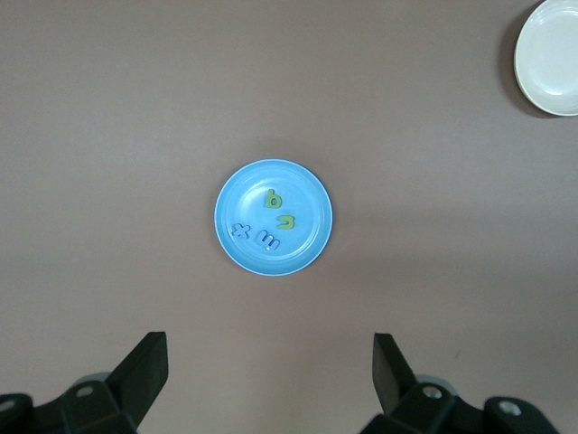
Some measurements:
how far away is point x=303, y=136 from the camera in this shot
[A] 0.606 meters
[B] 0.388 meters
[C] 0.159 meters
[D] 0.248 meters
A
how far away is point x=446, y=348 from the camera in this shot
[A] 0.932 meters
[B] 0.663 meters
B
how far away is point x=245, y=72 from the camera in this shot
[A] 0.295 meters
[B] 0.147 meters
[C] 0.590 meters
C
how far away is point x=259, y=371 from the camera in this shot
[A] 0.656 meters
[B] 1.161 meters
A
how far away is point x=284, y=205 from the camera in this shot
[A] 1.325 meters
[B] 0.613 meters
B
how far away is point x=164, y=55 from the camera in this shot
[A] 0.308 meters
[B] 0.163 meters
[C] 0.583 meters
C
